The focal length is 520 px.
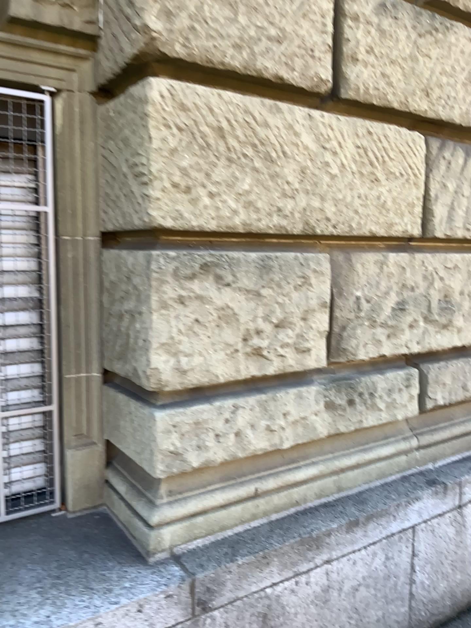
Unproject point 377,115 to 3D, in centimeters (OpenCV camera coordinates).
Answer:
(59, -79, 215)

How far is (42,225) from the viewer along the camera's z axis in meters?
1.84

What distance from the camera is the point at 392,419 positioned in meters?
2.37

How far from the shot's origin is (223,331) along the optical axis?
5.72 ft

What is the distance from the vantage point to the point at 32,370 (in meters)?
1.99

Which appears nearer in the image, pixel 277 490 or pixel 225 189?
pixel 225 189

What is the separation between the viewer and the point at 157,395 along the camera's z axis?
169cm

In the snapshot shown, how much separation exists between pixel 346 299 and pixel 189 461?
89 cm

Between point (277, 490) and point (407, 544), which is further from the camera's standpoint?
point (407, 544)

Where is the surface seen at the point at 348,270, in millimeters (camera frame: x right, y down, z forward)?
(460, -151, 2104)

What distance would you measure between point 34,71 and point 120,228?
0.62 m

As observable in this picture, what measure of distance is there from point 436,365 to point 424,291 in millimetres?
369

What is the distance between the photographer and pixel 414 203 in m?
2.28

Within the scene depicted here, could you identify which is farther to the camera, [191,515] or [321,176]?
[321,176]

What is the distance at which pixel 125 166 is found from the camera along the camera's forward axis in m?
1.61

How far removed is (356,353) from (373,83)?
108 centimetres

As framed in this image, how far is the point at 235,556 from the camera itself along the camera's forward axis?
1.72m

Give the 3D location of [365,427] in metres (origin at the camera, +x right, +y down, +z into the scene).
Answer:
(0.57, 0.52, 2.27)

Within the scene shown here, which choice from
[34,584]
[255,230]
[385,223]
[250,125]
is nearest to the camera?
[34,584]

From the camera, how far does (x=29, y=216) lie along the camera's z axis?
1.84m

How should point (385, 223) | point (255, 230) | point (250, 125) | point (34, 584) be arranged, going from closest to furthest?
point (34, 584) < point (250, 125) < point (255, 230) < point (385, 223)

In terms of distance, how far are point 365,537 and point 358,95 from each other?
5.76 ft

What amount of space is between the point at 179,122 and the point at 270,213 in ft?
1.46
